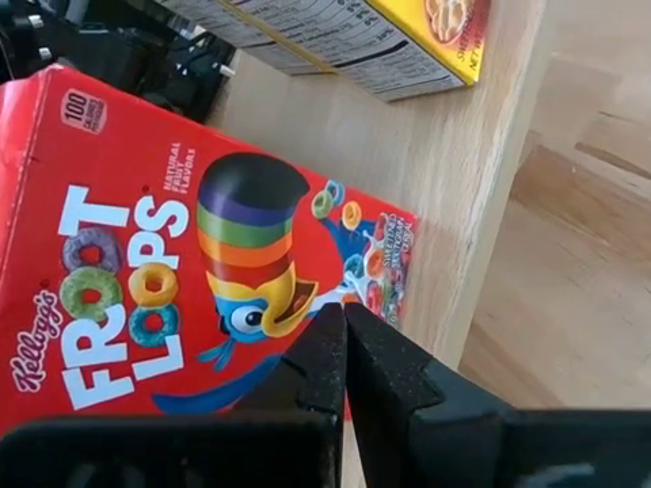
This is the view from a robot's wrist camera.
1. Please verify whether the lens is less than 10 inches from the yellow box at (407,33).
Yes
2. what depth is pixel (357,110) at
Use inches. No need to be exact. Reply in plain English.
Along the camera's viewing axis, pixel (357,110) is 8 inches out.
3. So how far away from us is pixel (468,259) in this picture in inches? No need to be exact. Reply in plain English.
Measured from the camera, pixel (468,259) is 6 inches away.
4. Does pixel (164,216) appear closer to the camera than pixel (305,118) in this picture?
Yes
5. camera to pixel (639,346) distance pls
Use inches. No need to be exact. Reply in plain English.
The camera is separated from pixel (639,346) by 9 inches.
